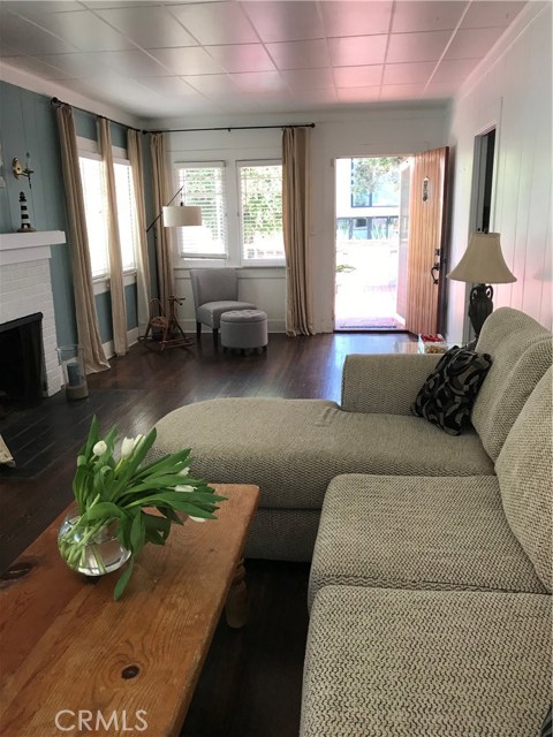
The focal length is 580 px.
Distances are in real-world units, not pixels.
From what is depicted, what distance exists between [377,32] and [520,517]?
3.21m

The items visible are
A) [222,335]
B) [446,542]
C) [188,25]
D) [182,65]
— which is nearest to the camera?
[446,542]

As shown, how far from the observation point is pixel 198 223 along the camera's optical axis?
6.45 metres

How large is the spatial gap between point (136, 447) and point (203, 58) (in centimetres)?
357

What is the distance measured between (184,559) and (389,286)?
856 cm

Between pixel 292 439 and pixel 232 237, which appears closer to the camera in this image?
pixel 292 439

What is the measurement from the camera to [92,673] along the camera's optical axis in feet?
3.86

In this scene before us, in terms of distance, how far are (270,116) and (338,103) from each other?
971 millimetres

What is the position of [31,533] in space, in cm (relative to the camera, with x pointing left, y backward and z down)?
(111, -261, 75)

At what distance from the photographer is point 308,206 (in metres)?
6.72

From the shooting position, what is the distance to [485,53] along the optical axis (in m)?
4.14

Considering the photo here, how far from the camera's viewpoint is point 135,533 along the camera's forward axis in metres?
1.38

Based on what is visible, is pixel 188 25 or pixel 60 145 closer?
pixel 188 25

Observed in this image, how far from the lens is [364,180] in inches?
350

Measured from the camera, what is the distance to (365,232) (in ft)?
30.5

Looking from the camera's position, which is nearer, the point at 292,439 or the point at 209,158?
the point at 292,439

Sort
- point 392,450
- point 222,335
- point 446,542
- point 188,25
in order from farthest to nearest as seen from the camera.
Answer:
point 222,335
point 188,25
point 392,450
point 446,542

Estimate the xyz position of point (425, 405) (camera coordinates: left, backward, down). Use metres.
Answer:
(-0.67, -2.58, 0.17)

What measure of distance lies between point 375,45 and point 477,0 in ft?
2.87

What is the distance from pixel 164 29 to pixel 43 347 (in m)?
2.52

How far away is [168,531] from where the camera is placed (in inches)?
59.8

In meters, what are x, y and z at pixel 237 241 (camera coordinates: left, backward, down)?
(0.48, -7.12, -1.58)

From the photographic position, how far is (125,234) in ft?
21.7
